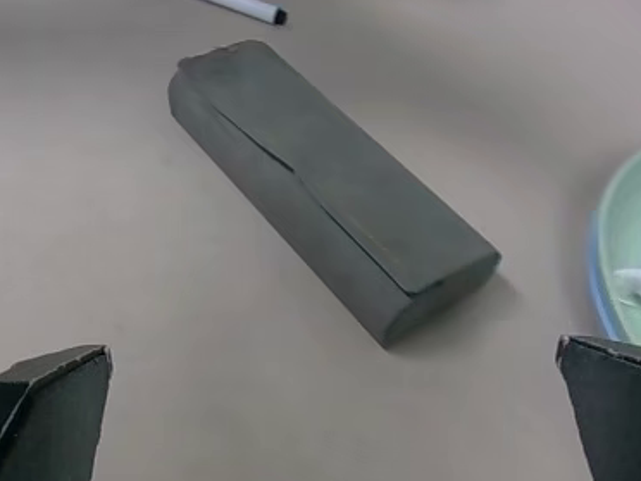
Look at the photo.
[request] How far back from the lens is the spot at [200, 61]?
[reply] I'd estimate 11.8 in.
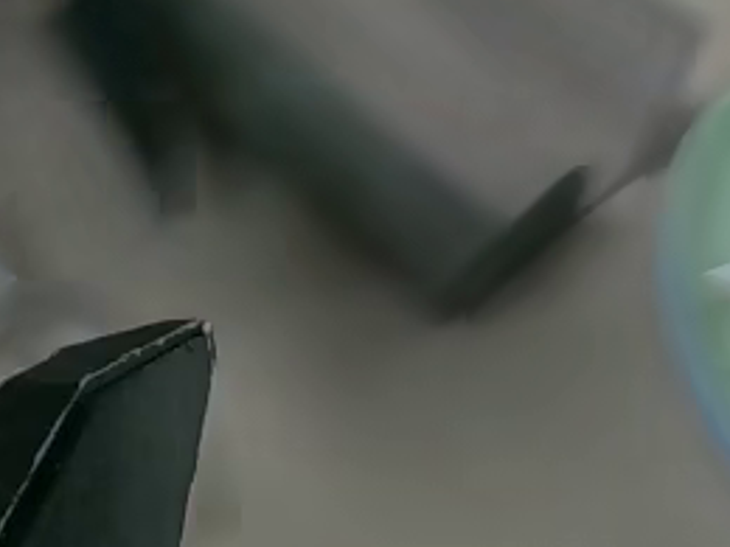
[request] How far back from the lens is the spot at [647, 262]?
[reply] I'd estimate 11.3 in.
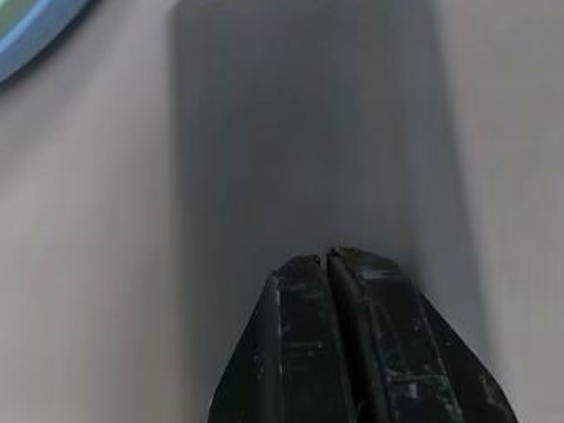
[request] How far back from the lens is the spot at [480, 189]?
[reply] I'd estimate 5.0 in.
